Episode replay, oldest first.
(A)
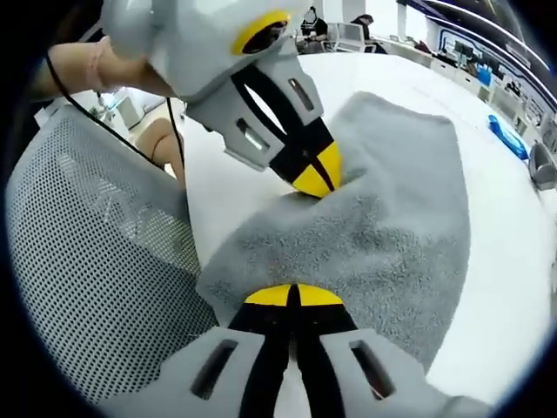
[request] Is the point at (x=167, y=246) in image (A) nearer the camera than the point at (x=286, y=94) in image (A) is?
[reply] No.
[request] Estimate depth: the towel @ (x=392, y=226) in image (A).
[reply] Around 130 mm.
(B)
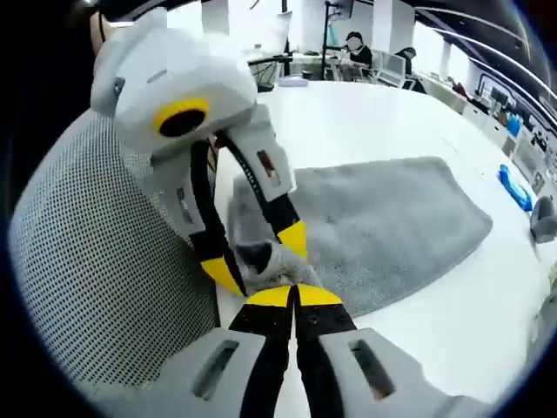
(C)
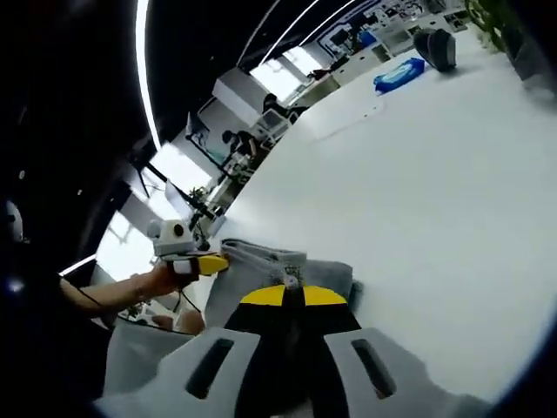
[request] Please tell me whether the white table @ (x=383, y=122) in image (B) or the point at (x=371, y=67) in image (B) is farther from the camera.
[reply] The point at (x=371, y=67) in image (B).
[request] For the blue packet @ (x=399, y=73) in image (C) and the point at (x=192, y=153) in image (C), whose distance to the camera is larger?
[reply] The point at (x=192, y=153) in image (C).
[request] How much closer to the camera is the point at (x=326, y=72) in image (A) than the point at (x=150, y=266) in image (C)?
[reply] 3115 mm.
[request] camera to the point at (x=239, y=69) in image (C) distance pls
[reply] Around 3846 mm.
